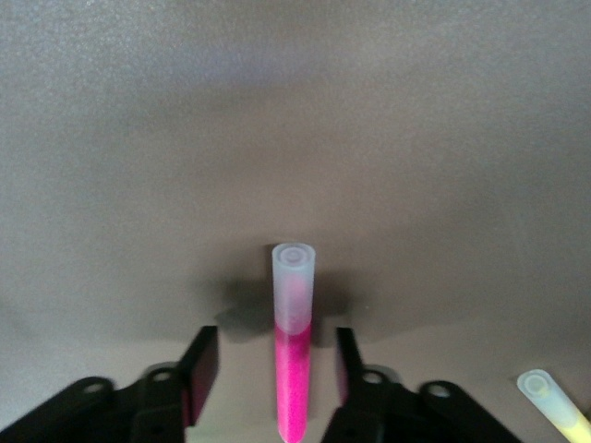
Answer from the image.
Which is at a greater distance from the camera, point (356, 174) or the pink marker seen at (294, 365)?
The pink marker seen at (294, 365)
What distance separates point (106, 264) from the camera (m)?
0.142 m
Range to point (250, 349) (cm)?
17.1 cm
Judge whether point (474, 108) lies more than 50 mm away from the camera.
Yes
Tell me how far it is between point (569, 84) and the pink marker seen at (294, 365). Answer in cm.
13.9 cm
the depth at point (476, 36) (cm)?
9.4 cm
